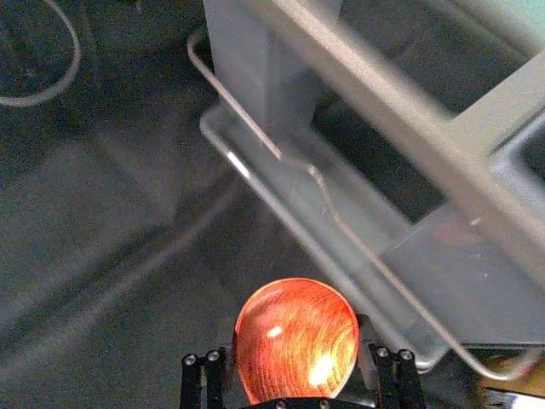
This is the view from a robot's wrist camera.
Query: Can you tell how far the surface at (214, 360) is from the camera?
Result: That's 134 millimeters.
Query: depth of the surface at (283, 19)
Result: It's roughly 115 millimeters from the lens.
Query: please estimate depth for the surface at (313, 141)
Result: About 260 millimeters.
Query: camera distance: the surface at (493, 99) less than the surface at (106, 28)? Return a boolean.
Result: True
